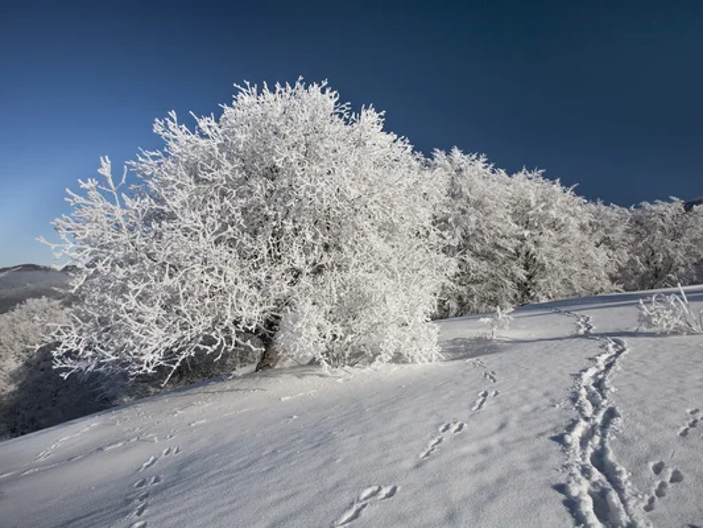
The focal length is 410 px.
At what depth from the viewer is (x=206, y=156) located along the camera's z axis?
905cm

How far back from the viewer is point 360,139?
949cm

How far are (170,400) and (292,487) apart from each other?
6.93m

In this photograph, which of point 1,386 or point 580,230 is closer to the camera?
point 1,386

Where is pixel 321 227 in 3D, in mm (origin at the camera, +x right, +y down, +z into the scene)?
(-645, -784, 8866)

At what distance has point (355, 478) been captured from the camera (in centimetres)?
345

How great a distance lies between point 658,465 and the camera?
2863 mm

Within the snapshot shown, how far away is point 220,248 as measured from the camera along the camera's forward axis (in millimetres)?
7856

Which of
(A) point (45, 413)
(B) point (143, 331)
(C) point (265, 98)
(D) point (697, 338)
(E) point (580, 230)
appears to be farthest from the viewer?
(E) point (580, 230)

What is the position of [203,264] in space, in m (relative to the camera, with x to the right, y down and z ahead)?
(-2.82, 0.01, 7.97)

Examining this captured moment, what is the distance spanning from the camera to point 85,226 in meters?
8.56

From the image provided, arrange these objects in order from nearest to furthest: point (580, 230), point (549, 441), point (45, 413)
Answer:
point (549, 441) → point (45, 413) → point (580, 230)

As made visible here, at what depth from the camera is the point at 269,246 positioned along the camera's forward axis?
853 cm

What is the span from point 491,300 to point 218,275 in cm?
1822

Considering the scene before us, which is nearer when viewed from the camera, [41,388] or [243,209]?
[243,209]

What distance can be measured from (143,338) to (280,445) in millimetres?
4260

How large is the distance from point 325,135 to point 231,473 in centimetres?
677

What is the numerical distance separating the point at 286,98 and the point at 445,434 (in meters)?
8.15

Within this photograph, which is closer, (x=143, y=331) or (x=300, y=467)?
(x=300, y=467)

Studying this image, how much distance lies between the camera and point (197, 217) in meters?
7.78

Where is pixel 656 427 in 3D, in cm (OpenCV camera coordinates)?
(260, 139, 341)

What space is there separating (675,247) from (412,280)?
3642 cm

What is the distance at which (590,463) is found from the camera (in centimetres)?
302
